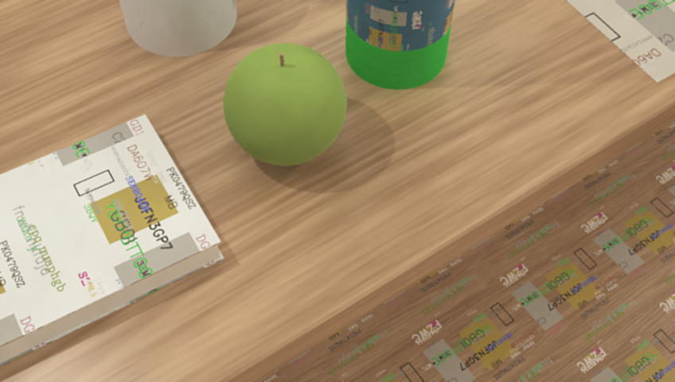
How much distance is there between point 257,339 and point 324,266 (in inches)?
2.52

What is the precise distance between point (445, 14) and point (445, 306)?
2.309ft

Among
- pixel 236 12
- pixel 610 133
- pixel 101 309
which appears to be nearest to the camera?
pixel 101 309

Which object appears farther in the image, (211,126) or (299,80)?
(211,126)

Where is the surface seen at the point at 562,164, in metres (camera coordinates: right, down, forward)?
(0.154, -0.018, 0.599)

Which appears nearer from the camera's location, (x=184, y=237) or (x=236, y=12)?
(x=184, y=237)

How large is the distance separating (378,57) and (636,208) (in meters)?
0.841

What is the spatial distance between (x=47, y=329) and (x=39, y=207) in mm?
83

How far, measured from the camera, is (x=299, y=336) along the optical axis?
527 mm

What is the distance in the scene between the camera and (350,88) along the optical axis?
0.638 meters

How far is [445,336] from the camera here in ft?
3.965

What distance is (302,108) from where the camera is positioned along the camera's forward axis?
0.543 m

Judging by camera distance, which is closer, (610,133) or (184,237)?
(184,237)

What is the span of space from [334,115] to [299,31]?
0.138 metres

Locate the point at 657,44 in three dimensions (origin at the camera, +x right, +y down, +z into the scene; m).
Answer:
(0.243, -0.111, 0.664)

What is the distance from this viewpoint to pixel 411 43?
599 millimetres

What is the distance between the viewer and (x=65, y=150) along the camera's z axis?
0.578 metres

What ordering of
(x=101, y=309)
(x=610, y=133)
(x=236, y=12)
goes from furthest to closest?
(x=236, y=12) > (x=610, y=133) > (x=101, y=309)

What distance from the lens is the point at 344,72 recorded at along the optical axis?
2.123 ft

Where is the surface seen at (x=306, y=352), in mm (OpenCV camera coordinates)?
(-42, 221, 1193)

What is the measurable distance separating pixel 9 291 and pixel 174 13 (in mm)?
225

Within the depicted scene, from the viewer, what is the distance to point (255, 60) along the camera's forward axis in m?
0.555

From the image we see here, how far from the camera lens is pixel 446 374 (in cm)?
117.6
